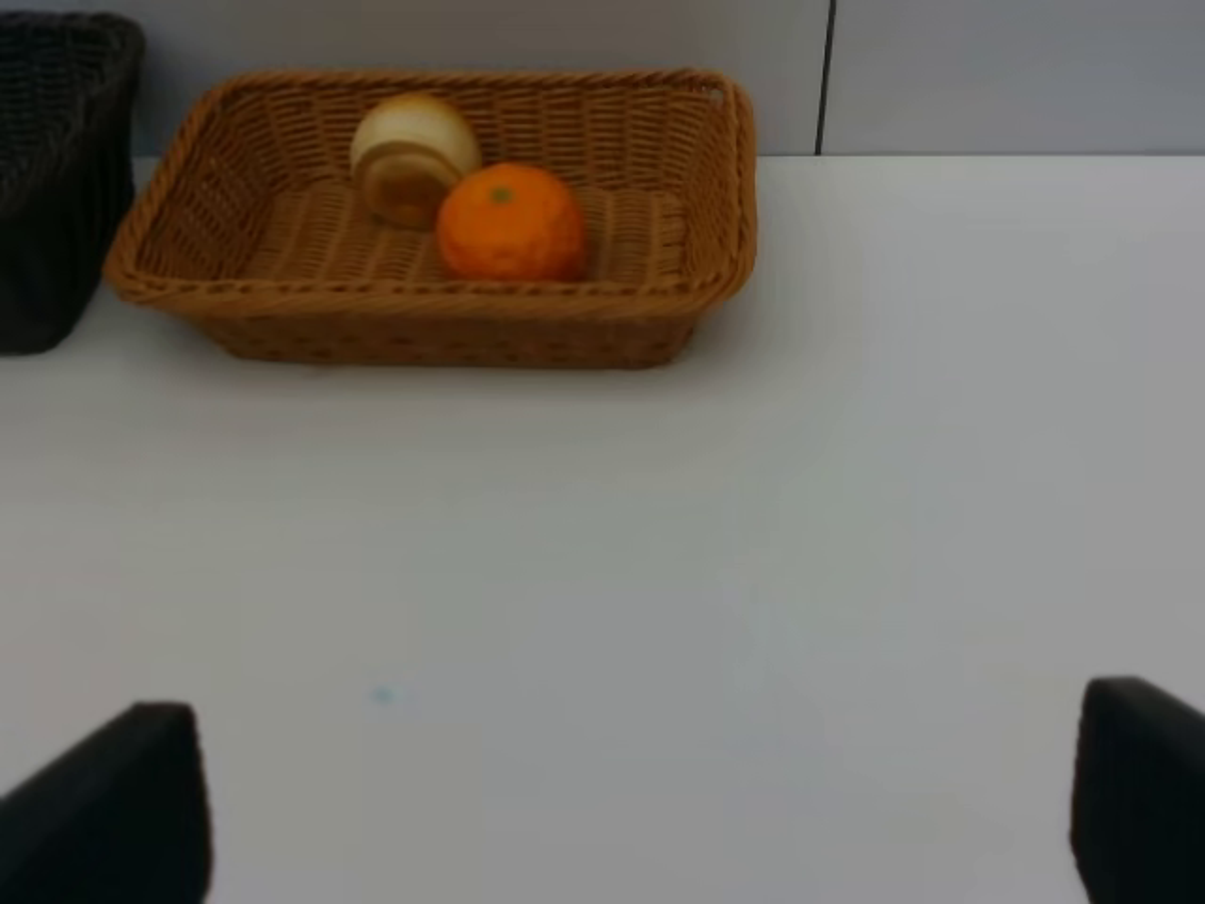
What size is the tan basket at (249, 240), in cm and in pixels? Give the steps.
Real size: about 29.2 cm
Opposite edges: (124, 220), (755, 218)
Size in pixels = sqrt((755 - 124)^2 + (220 - 218)^2) = 631 px
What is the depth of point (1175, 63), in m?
0.61
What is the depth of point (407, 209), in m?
0.59
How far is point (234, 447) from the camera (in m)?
0.52
